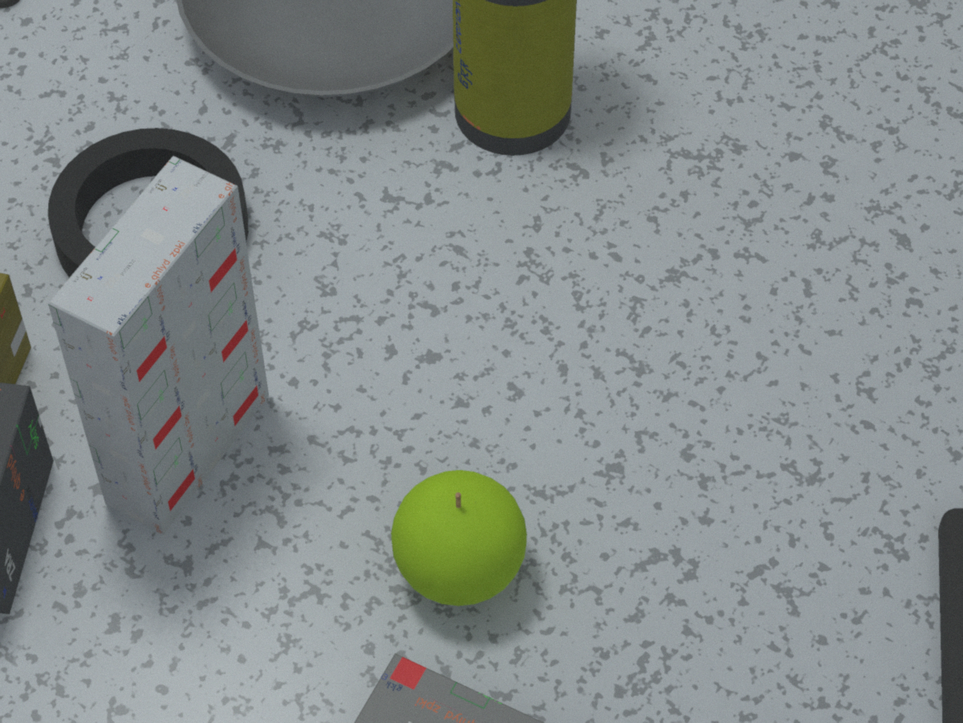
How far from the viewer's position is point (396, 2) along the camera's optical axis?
1.254 meters

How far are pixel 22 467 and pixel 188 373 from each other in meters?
0.098

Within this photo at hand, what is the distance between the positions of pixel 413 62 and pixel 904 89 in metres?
0.279

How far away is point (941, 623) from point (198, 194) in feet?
1.326

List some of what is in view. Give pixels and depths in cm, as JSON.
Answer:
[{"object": "box", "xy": [164, 343], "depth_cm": 96.4}]

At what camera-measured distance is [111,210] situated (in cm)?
117.2

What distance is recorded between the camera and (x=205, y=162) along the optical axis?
1.160m

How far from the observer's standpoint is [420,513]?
3.282 ft

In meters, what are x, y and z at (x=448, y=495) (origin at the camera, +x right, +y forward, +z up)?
(-0.016, 1.002, -0.062)

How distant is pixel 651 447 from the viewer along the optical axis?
108.6 centimetres

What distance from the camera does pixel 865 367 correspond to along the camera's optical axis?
1114mm

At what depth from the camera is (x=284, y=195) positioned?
117.8 cm

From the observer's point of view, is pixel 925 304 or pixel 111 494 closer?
pixel 111 494

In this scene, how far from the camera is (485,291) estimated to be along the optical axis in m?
1.141

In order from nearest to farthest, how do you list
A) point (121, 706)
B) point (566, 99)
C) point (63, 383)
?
point (121, 706) → point (63, 383) → point (566, 99)

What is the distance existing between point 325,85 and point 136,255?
0.298 m

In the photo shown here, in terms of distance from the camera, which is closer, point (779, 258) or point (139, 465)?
point (139, 465)

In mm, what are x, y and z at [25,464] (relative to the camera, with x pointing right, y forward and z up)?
(-219, 1031, -50)
